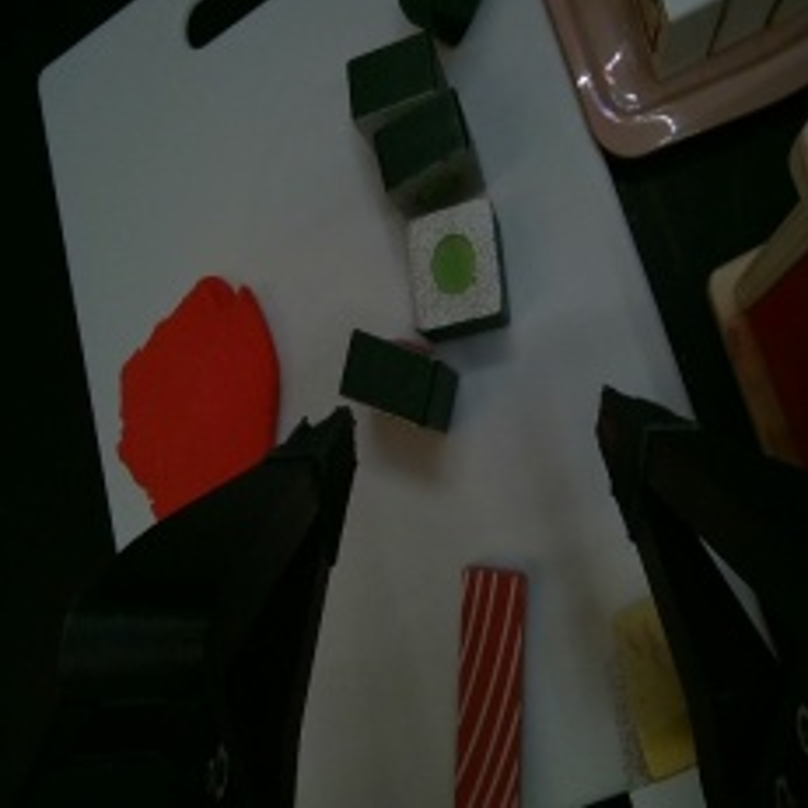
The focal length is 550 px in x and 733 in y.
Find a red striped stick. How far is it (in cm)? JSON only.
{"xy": [487, 655], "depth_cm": 20.8}
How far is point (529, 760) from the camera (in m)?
0.206
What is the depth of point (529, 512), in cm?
21.6
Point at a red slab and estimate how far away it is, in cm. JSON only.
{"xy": [197, 386], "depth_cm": 25.3}
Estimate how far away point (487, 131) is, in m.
0.240
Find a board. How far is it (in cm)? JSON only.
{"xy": [246, 124], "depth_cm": 27.1}
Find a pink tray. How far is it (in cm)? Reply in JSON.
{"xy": [666, 89], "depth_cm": 22.0}
